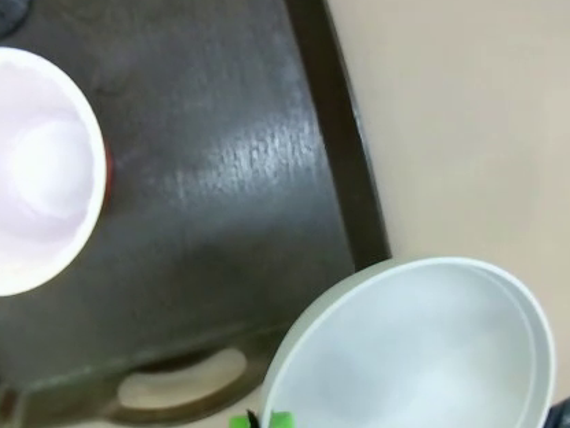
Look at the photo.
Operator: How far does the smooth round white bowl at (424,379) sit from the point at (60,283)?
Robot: 21.7cm
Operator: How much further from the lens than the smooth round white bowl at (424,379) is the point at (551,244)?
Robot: 20.7cm
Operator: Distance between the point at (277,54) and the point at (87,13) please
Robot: 11.7cm
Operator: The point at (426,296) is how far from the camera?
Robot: 15.9cm
